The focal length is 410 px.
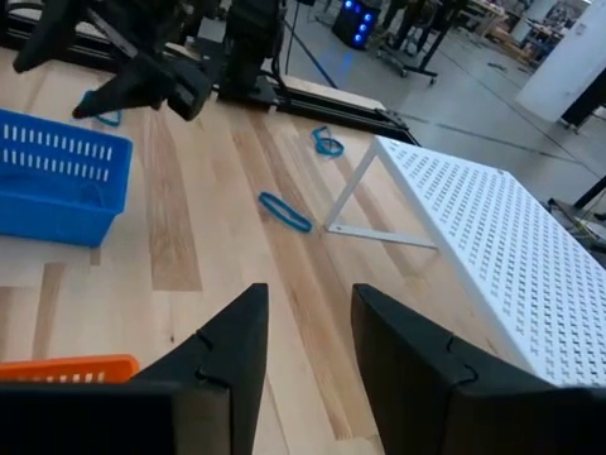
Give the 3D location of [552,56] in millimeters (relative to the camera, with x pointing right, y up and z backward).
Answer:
(2914, 2008, -5023)

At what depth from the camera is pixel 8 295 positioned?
29.5 centimetres

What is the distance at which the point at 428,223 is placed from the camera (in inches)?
14.51

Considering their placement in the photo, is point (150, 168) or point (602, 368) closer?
point (602, 368)

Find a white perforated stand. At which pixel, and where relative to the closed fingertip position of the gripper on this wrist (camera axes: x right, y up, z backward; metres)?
[499,240], offset (0.177, 0.007, -0.281)

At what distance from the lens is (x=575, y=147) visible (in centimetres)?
503.3

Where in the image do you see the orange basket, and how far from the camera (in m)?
[18,370], 0.213 m

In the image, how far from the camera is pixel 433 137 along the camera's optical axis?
3.498 m

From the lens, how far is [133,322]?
325 mm

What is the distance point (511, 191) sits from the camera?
0.506m

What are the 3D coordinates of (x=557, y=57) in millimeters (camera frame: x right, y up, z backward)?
(2964, 1987, -5011)

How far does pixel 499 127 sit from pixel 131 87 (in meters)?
4.847

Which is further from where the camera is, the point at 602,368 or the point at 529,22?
the point at 529,22

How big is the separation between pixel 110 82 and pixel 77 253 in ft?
0.490

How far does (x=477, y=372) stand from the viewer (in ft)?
0.206

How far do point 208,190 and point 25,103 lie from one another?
24.2cm

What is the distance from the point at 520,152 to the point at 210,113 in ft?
13.843

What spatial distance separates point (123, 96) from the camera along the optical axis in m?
0.336
